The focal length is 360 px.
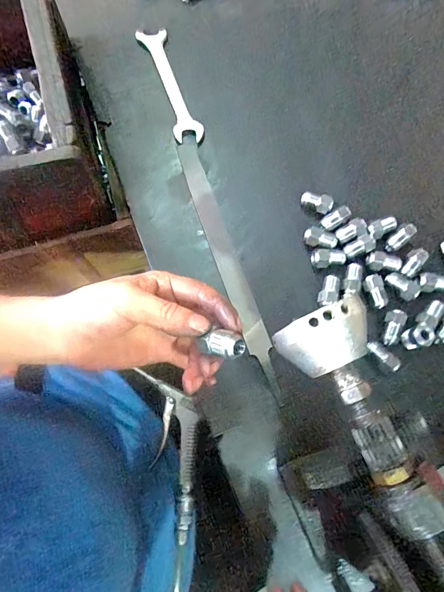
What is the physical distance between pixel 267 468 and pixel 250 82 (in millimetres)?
431

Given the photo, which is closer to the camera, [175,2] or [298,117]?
[298,117]

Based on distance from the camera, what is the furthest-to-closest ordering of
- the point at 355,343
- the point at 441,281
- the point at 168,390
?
1. the point at 168,390
2. the point at 441,281
3. the point at 355,343

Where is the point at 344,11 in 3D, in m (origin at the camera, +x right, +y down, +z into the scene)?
(0.158, -0.368, 0.469)

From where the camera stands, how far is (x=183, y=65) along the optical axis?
45.3 centimetres

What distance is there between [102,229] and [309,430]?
0.34 metres

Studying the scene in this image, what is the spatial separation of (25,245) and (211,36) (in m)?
0.35

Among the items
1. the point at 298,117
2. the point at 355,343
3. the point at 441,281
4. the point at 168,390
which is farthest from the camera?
the point at 168,390

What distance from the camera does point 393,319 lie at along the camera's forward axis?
0.36 m

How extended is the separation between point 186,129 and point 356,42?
245 millimetres

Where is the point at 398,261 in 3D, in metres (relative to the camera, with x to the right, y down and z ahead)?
(0.183, -0.036, 0.375)

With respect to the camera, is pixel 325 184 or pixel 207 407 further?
pixel 207 407

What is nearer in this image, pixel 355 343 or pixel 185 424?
pixel 355 343

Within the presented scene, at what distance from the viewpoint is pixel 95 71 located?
446 millimetres

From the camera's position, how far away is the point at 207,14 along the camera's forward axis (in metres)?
0.46

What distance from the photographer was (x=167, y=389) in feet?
1.54

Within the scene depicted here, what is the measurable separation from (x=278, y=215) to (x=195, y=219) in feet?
0.30

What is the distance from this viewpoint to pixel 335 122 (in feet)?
1.37

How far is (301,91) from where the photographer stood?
429 mm

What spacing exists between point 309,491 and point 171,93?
45.8 cm

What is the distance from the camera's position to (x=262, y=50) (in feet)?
1.45

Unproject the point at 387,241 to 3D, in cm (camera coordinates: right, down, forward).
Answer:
(17.5, -5.8, 38.3)

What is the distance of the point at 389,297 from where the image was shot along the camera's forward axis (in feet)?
1.20
